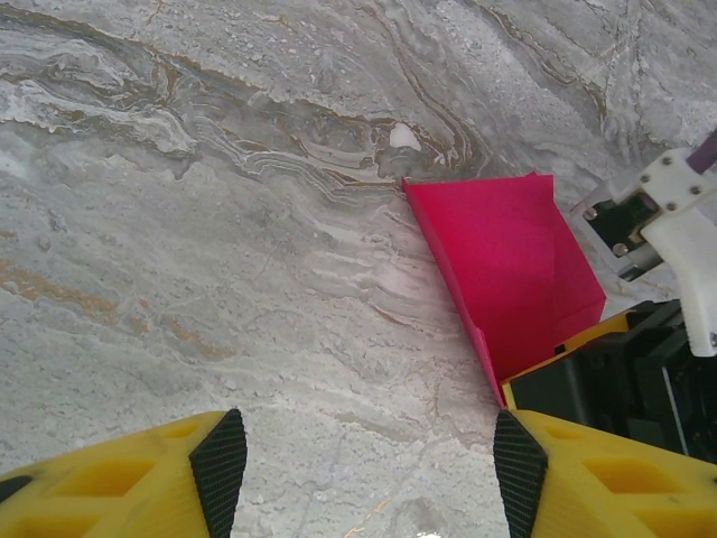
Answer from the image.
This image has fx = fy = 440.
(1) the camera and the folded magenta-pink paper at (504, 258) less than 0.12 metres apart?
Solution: No.
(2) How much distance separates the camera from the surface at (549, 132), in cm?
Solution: The camera is 32.8 centimetres from the surface at (549, 132).
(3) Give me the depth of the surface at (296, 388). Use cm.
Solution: Its depth is about 21.2 centimetres.
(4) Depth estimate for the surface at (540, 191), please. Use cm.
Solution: Roughly 29.4 centimetres.
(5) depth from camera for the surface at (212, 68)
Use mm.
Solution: Roughly 234 millimetres.
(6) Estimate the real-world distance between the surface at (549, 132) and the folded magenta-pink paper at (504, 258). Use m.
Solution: Best guess: 0.122 metres.
